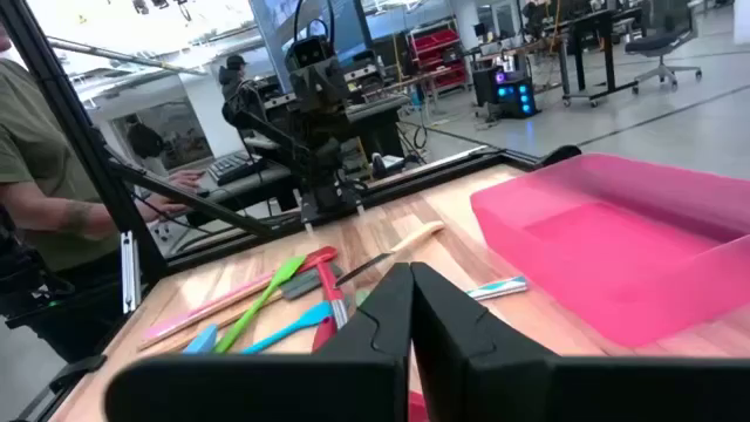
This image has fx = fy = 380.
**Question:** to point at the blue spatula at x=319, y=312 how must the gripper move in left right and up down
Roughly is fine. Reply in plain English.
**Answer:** About 3 in to the left and 8 in down.

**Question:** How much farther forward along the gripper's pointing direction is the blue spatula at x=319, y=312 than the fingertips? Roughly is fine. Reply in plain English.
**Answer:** Approx. 11 in.

